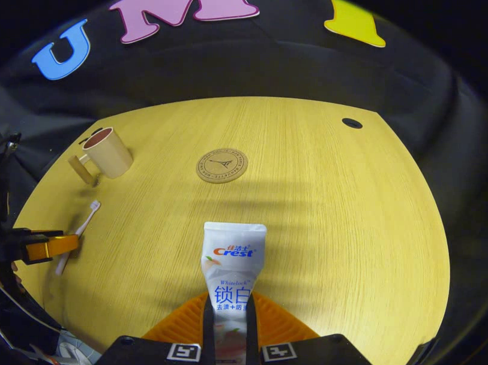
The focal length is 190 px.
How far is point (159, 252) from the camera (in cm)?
26.7
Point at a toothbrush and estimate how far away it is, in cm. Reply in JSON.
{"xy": [94, 206], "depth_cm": 33.8}
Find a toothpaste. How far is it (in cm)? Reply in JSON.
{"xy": [233, 269], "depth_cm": 13.3}
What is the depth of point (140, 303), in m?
0.224
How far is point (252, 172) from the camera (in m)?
0.322
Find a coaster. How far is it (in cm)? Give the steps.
Position in the image: (222, 165)
Edges: (196, 166), (247, 166)
Apparent size = 247 - 196 = 51 px
Physical size ≈ 9.5 cm
Depth = focal length × physical size / apparent size = 190 × 9.5 / 51 = 35.4 cm
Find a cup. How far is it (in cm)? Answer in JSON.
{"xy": [107, 153], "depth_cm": 32.9}
